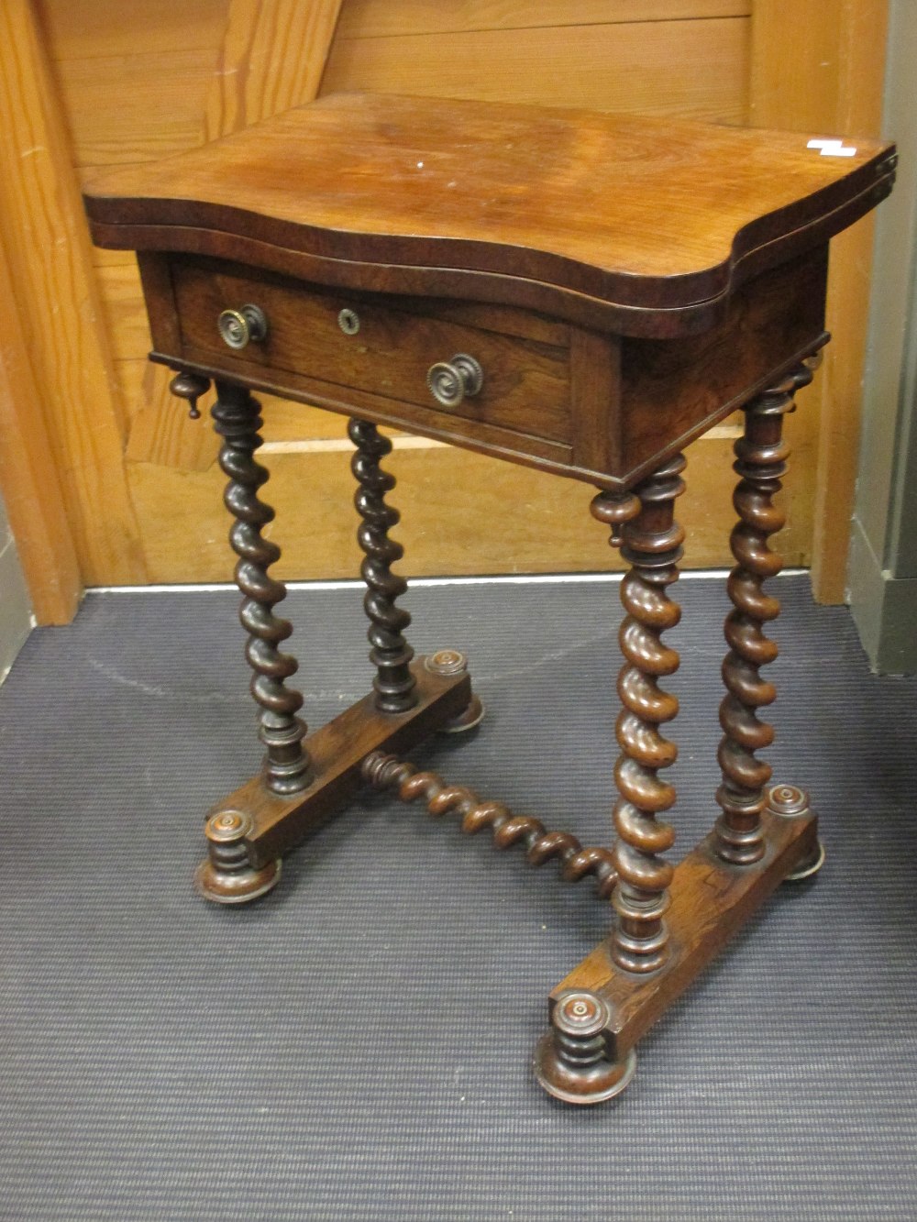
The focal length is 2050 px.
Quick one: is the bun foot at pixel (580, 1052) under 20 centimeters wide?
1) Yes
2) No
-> 1
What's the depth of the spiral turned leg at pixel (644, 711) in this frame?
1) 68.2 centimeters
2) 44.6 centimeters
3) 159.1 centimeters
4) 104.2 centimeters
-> 3
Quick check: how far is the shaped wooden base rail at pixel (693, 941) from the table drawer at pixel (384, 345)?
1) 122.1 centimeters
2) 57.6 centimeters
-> 2
